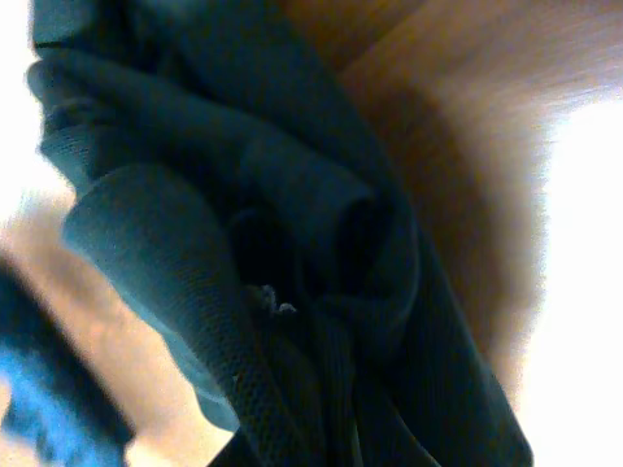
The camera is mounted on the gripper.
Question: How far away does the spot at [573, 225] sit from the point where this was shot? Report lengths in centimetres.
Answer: It's roughly 11.1 centimetres from the lens.

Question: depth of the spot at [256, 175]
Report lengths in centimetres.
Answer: I'd say 11.9 centimetres.

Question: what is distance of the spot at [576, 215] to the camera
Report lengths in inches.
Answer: Depth: 4.3 inches.

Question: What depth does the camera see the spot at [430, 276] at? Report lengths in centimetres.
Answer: 10.8 centimetres, roughly.

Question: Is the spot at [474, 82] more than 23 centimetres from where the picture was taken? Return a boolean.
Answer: false

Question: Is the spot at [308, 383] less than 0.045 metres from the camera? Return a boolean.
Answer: false

